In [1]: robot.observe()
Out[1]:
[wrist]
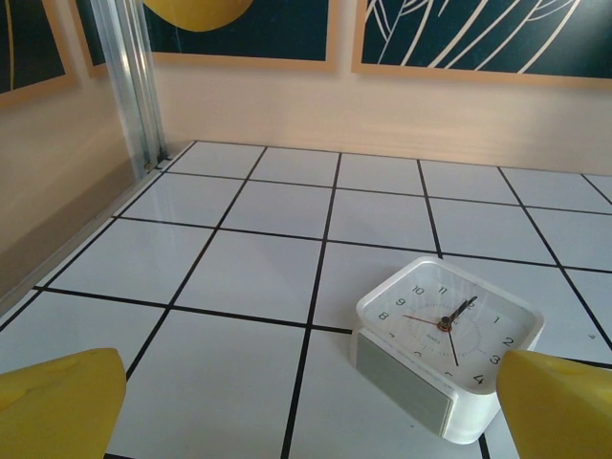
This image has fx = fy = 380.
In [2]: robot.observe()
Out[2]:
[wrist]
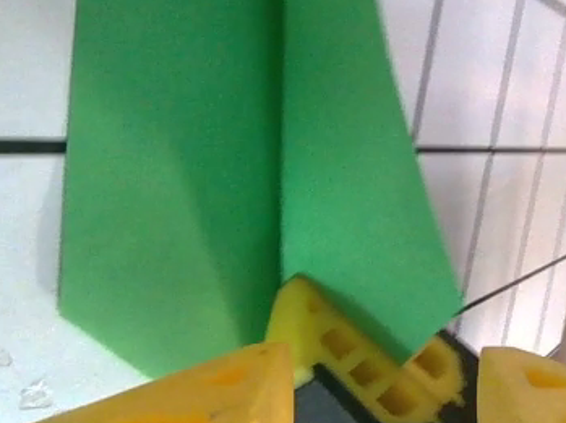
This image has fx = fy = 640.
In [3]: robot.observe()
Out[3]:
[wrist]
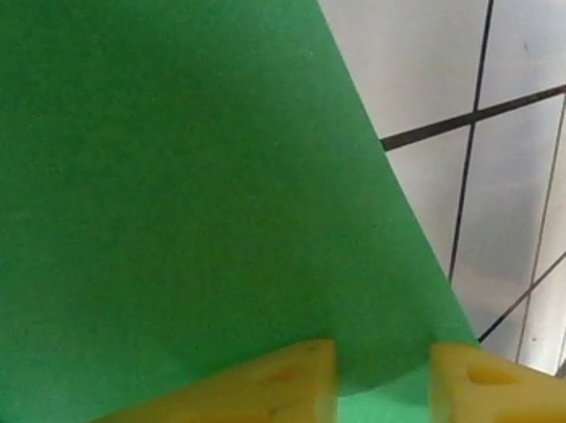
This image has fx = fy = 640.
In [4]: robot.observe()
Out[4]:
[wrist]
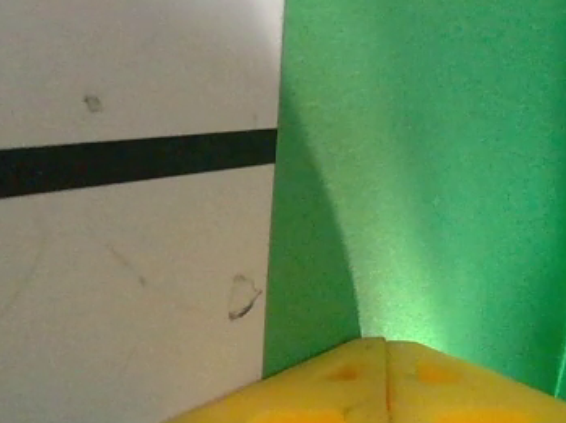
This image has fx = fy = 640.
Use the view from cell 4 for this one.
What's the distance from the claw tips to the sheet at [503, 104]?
44 millimeters
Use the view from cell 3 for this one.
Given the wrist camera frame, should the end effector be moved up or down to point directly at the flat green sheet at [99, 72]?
up
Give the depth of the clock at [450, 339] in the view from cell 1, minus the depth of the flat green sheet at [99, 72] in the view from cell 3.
131 millimeters
